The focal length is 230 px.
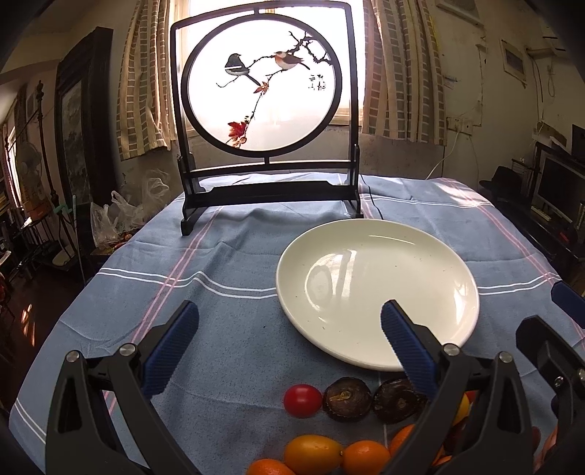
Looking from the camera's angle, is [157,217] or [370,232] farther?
[157,217]

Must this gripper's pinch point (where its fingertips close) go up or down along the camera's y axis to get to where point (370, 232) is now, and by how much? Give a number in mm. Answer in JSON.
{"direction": "up", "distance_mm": 48}

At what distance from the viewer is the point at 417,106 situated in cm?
73.2

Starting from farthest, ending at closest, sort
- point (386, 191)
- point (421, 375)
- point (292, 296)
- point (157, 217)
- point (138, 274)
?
point (386, 191) > point (157, 217) > point (138, 274) > point (292, 296) > point (421, 375)

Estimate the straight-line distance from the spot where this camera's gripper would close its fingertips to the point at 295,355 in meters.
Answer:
0.099

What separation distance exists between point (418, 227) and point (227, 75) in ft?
1.507

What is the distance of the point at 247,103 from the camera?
35.0cm

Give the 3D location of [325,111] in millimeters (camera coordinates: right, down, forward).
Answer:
(67, -241, 366)

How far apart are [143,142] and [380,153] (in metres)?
1.182

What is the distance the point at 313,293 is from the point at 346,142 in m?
0.966

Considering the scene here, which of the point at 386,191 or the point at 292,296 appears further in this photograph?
the point at 386,191

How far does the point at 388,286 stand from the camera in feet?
0.852

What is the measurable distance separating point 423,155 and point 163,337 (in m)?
1.255

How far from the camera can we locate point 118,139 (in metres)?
0.785

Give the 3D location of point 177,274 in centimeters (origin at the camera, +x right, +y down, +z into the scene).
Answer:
(-16.5, 5.0, 30.2)

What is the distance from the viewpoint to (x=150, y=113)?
81.2 cm

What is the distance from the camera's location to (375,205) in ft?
1.551

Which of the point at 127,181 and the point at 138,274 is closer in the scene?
the point at 138,274

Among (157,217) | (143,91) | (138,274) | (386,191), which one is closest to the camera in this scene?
(138,274)

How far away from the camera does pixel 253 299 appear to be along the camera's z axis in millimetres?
264

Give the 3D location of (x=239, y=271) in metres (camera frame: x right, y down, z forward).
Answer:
(-0.070, 0.044, 0.309)

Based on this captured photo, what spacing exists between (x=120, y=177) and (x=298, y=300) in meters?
1.536

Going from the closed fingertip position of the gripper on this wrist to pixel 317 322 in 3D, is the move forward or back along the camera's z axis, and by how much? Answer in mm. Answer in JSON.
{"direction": "forward", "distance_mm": 90}

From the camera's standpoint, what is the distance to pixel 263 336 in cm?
21.4

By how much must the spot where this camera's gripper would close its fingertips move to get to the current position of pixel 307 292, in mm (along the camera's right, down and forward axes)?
(22, 26, 130)

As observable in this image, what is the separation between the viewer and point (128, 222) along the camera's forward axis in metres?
0.979

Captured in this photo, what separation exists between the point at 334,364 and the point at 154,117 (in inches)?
47.43
